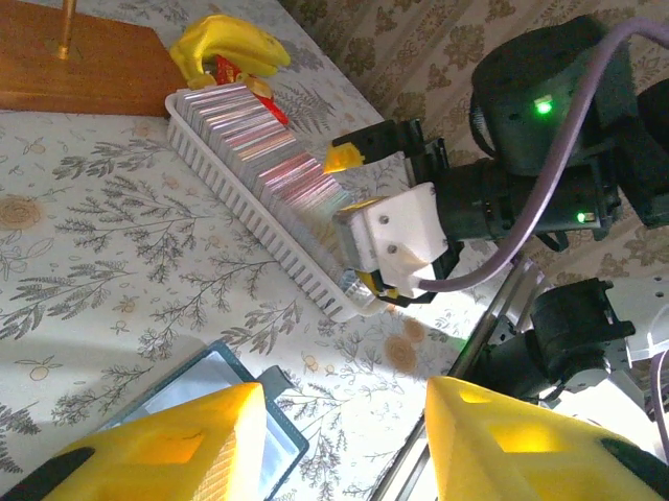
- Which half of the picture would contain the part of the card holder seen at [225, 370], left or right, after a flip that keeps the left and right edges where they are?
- left
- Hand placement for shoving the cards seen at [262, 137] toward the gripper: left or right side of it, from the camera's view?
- left
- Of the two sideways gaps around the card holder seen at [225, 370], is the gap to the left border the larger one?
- no
